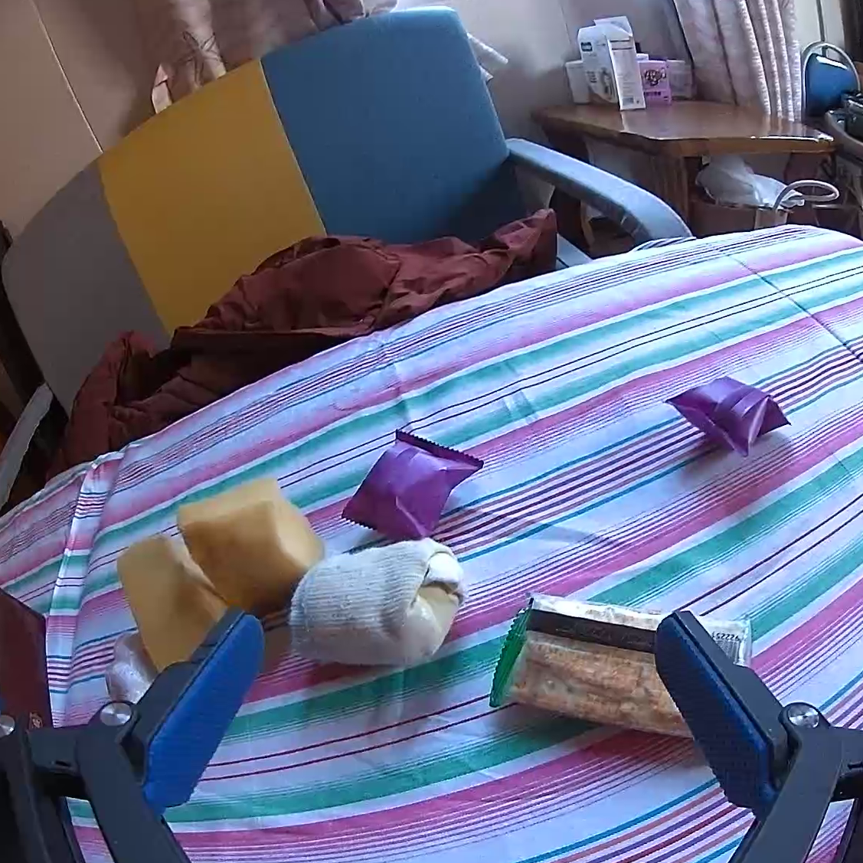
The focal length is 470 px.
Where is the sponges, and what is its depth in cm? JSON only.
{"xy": [246, 543], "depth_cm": 21.0}
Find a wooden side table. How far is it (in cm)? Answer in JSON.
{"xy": [681, 130], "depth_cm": 60.2}
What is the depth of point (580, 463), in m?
0.257
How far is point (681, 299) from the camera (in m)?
0.328
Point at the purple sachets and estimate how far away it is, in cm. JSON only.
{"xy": [410, 487], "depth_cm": 24.1}
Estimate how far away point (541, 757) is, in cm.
16.8
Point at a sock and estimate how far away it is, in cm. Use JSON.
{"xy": [377, 613], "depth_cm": 18.5}
